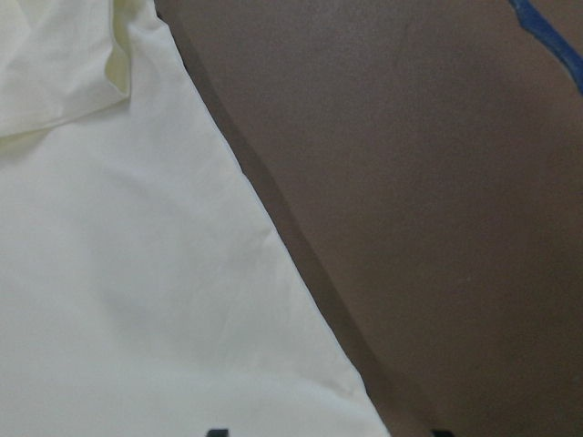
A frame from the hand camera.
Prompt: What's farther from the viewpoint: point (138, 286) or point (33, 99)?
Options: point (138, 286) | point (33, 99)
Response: point (33, 99)

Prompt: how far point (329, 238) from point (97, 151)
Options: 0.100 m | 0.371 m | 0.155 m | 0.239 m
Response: 0.155 m

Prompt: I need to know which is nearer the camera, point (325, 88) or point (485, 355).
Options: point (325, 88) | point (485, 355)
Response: point (485, 355)

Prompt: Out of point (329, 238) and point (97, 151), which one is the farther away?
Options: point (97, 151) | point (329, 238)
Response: point (97, 151)

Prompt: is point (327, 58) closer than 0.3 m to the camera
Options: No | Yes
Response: Yes

